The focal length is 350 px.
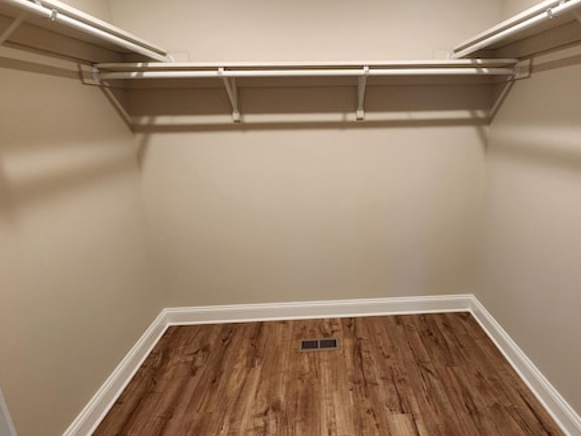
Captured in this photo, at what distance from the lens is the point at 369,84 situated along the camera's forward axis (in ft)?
6.79

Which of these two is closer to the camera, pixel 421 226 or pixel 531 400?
pixel 531 400

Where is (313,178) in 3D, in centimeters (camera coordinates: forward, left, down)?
(227, -17, -26)

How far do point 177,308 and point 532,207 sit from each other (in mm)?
2345

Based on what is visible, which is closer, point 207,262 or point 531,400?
point 531,400

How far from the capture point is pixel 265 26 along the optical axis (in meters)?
2.06

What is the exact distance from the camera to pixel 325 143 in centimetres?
220

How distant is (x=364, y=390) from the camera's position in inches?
70.7

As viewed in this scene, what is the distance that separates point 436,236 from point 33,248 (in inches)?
85.5

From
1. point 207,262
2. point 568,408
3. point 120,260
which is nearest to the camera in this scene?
point 568,408

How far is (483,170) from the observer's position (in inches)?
84.8

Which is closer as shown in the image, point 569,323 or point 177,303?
point 569,323

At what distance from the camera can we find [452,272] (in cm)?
237

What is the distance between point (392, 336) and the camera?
221 centimetres

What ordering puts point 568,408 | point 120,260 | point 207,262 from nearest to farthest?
point 568,408 < point 120,260 < point 207,262

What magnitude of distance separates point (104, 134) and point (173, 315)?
50.3 inches

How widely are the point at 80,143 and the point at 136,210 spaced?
22.6 inches

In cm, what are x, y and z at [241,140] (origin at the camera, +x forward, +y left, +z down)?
(224, 28, -48)

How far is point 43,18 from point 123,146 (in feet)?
2.88

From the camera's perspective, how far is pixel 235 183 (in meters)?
2.31

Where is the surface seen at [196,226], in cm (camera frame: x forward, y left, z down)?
(241, 60, 6)

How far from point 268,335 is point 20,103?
5.72ft

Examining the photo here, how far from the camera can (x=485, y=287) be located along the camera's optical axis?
221 centimetres
